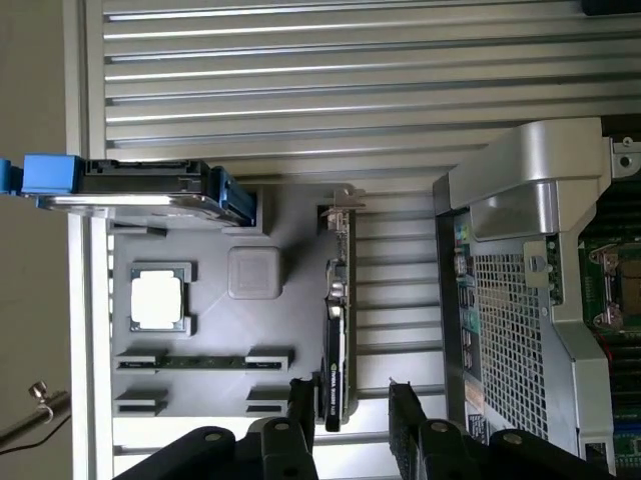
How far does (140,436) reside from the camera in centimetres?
35.1

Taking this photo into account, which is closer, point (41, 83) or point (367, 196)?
point (367, 196)

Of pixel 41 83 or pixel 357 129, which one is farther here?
pixel 41 83

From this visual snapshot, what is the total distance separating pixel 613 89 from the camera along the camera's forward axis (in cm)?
36.5

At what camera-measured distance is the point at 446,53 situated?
36.5cm

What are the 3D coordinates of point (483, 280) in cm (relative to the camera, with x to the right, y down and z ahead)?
(11.7, 2.6, 28.2)

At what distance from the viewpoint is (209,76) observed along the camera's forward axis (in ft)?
1.20

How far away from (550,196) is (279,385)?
259mm

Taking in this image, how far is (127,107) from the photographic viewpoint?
1.201 ft

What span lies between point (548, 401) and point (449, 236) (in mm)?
159

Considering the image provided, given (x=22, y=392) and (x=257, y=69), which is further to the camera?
(x=22, y=392)

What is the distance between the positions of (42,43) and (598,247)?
1617 millimetres

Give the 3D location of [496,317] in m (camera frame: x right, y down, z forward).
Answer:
(0.119, 0.049, 0.263)

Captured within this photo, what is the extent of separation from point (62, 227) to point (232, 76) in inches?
45.06

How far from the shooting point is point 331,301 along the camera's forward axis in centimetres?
28.0

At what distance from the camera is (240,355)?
0.35 meters

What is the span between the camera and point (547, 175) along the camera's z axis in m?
0.19

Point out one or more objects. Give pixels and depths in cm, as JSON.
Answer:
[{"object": "processor chip", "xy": [158, 298], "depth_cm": 33.5}, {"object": "memory stick", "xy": [205, 362], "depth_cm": 33.2}, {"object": "thin dark card", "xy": [335, 330], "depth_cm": 27.2}]
